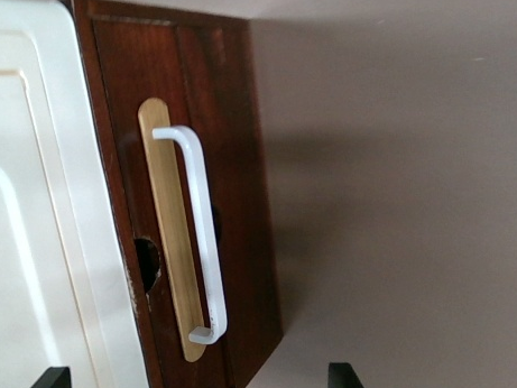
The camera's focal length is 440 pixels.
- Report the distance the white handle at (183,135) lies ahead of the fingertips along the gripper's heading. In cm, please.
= 14.4
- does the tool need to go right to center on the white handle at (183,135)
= No.
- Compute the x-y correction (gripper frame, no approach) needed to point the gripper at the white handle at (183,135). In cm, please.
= 1.8 to the left, 8.1 up
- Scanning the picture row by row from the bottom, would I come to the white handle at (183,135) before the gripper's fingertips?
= No.
